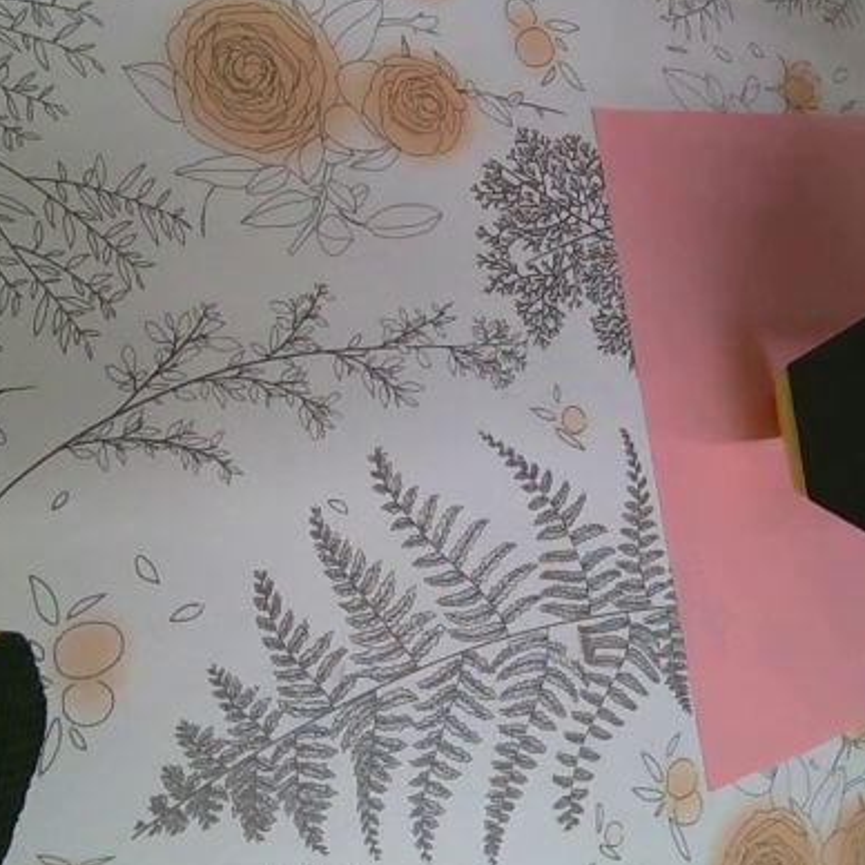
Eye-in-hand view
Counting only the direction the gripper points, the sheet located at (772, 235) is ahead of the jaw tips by 19.0 cm.
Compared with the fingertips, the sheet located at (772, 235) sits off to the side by 10.0 cm right.
